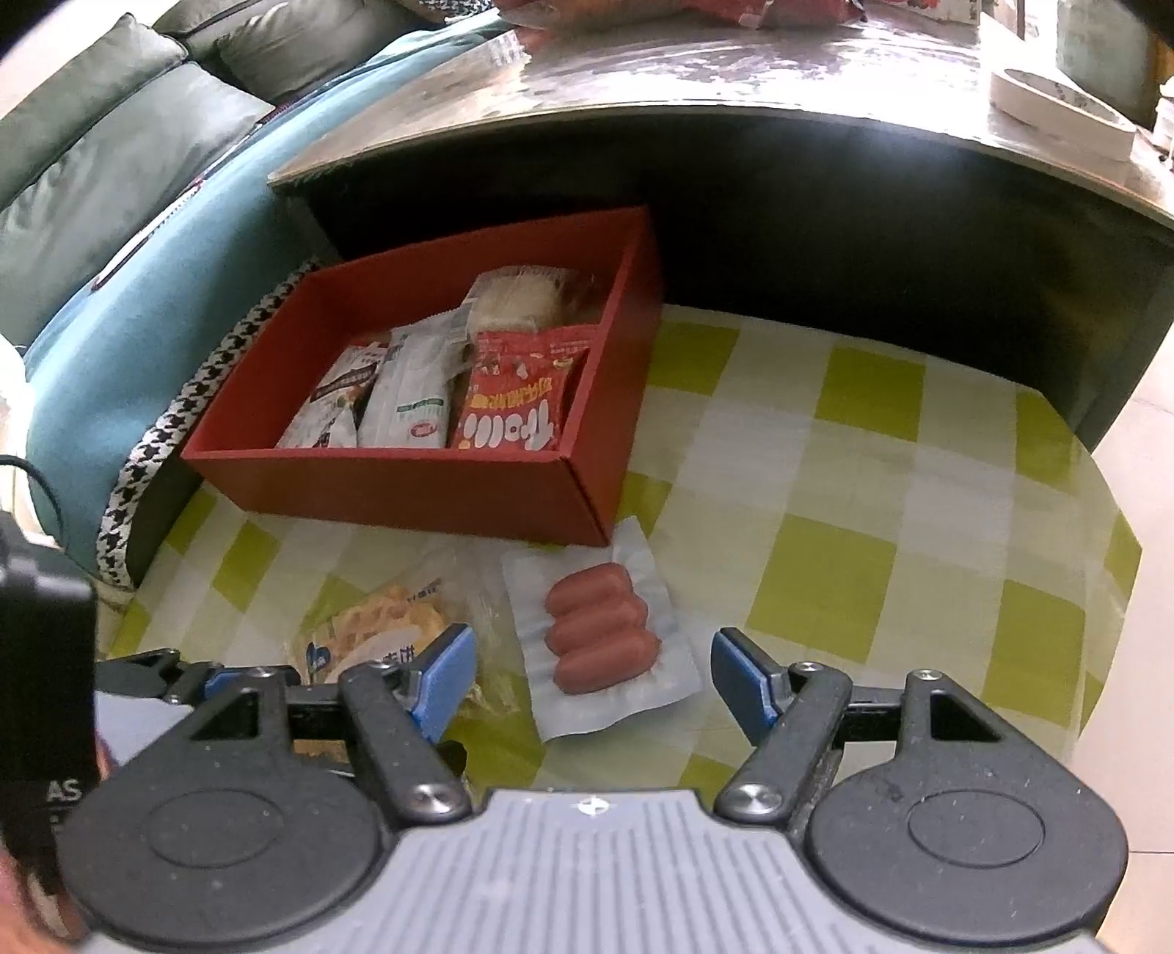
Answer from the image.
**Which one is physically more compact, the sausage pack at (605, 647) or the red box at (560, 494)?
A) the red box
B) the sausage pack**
B

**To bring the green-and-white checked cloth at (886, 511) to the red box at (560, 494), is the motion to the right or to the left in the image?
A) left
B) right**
A

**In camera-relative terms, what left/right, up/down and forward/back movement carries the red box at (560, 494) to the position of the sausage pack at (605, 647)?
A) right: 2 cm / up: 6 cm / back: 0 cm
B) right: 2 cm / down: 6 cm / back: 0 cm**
B

